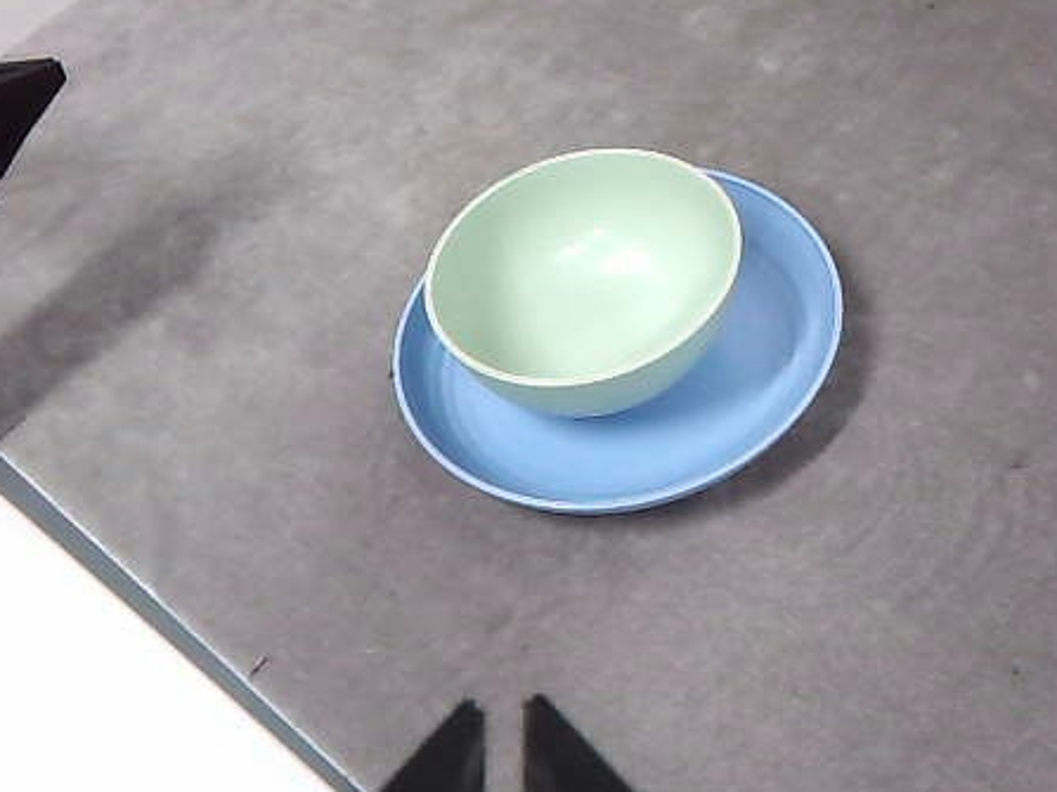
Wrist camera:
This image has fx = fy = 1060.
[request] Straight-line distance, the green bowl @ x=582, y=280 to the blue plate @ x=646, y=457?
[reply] 0.104 m
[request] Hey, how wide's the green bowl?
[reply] 0.132 m
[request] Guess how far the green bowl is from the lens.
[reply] 0.502 m
